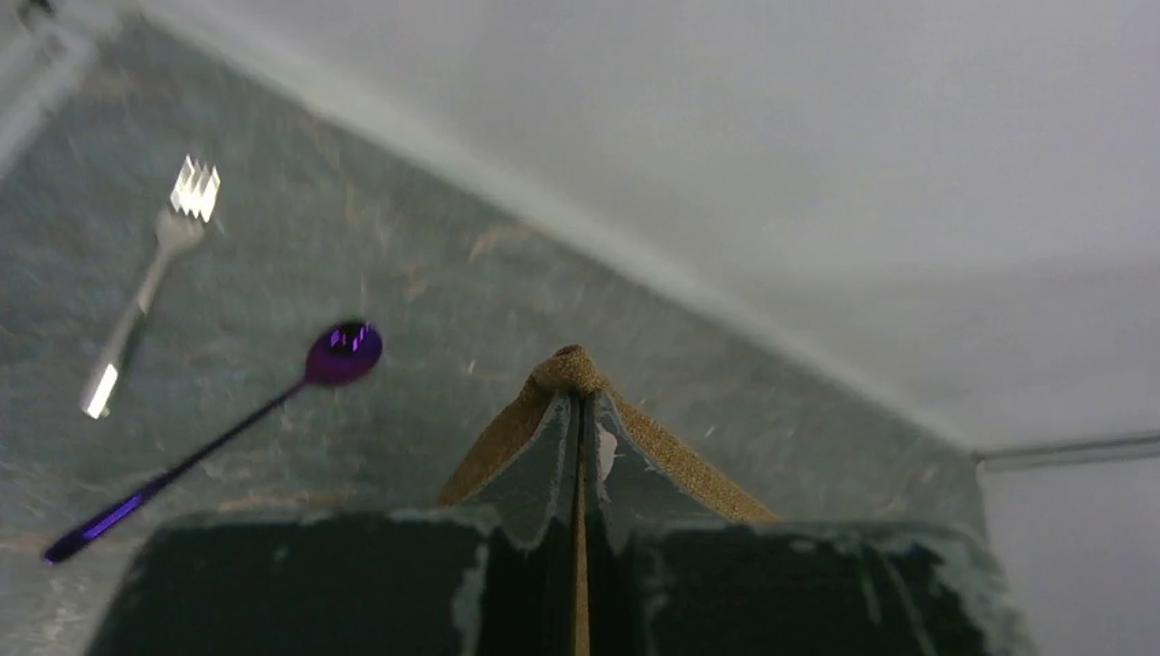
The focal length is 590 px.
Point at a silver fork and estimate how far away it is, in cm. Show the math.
Pixel: (182, 219)
Edge pixels: (91, 417), (209, 165)
Apparent size = √((209 - 91)² + (417 - 165)²) = 278 px
Physical size ≈ 18.6 cm
Depth = focal length × physical size / apparent size = 590 × 18.6 / 278 = 39.5 cm
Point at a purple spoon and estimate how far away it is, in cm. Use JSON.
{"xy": [344, 354], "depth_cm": 42.3}
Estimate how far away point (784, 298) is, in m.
0.622
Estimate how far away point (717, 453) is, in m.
0.604
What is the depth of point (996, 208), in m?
0.471
